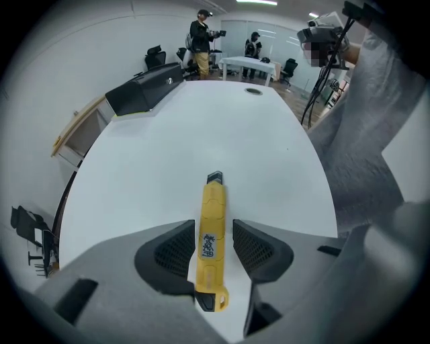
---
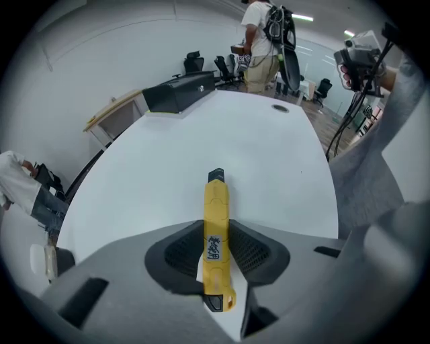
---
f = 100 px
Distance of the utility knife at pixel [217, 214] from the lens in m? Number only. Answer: 0.096
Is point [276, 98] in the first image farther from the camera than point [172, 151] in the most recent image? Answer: Yep.
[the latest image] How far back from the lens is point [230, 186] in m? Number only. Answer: 0.145
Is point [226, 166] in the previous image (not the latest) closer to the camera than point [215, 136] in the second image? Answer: Yep.
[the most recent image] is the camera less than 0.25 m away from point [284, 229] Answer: Yep.
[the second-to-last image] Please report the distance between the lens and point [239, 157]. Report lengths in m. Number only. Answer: 0.155
